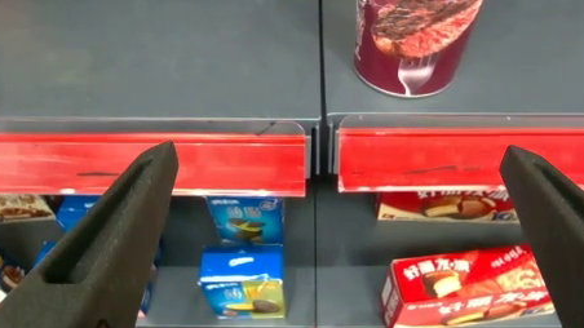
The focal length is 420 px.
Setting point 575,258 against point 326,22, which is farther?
point 326,22

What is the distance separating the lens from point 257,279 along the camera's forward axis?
472 millimetres

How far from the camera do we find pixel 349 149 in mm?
243

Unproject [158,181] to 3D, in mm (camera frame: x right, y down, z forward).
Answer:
(-34, 5, 109)

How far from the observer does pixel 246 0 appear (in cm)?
32.2

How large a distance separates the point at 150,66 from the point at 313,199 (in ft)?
1.379

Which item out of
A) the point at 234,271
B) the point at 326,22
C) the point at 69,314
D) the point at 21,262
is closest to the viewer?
the point at 69,314

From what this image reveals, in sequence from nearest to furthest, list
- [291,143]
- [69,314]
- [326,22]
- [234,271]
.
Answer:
[69,314] → [291,143] → [326,22] → [234,271]

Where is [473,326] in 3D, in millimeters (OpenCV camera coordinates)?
(234, 209, 529)

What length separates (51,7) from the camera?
0.331m

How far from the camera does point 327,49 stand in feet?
0.923

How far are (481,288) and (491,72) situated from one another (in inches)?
11.75

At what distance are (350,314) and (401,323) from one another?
7.4cm

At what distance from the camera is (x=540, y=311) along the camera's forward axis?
51.9 cm

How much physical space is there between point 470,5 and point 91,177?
0.765 feet

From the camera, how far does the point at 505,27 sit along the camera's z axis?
28.7 cm

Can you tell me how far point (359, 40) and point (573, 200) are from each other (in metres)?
0.171

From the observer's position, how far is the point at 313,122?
243 millimetres

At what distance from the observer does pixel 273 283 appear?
476 millimetres

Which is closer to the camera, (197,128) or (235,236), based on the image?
(197,128)

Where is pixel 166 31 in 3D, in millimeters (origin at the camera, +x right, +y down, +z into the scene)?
(-88, -93, 304)

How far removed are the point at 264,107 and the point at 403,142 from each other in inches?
3.29

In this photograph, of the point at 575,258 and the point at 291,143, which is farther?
the point at 291,143
